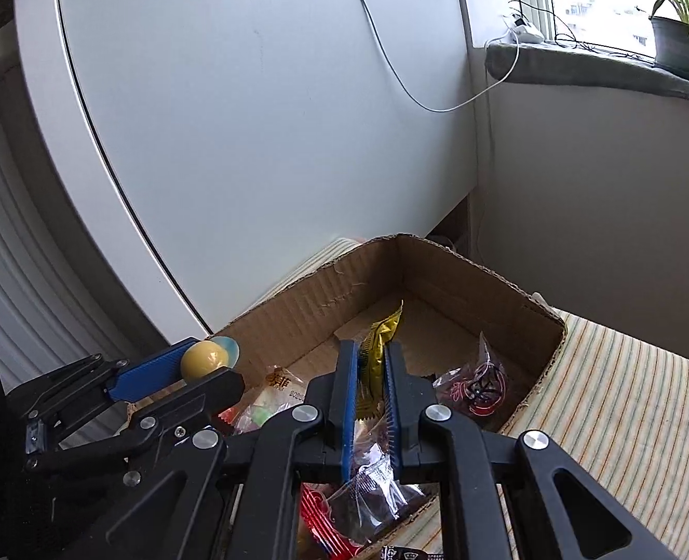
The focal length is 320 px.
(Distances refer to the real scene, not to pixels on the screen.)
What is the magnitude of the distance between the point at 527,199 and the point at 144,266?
0.687 m

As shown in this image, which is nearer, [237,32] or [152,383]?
[152,383]

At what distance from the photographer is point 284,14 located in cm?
23.8

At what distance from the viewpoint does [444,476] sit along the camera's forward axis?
0.063 m

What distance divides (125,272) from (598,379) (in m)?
0.384

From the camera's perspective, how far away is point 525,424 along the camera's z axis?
0.174 metres

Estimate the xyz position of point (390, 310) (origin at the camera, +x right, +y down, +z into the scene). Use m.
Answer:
(0.040, 0.027, 0.275)

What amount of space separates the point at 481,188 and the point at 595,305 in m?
0.396

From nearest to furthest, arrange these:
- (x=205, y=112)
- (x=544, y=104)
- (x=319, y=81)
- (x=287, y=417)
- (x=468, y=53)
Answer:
1. (x=287, y=417)
2. (x=205, y=112)
3. (x=319, y=81)
4. (x=544, y=104)
5. (x=468, y=53)

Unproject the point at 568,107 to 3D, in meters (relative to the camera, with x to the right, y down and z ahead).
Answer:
(0.399, -0.310, 0.407)

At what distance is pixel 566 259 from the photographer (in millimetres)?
590

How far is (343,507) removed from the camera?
11.4 centimetres

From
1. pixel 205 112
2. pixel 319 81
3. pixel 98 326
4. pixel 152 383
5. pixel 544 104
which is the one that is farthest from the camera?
pixel 544 104

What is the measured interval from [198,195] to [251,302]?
0.439ft

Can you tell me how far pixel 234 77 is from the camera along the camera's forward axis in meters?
0.238

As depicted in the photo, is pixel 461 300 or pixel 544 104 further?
pixel 544 104

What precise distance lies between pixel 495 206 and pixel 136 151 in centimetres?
69.9

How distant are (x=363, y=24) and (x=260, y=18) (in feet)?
0.489

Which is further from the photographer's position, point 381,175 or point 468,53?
point 468,53

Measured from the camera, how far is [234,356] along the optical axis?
149 millimetres

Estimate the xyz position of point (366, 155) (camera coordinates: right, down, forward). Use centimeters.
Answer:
(2.7, -16.4, 39.7)

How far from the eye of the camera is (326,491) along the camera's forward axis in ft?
0.401

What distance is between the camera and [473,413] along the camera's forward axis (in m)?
0.158
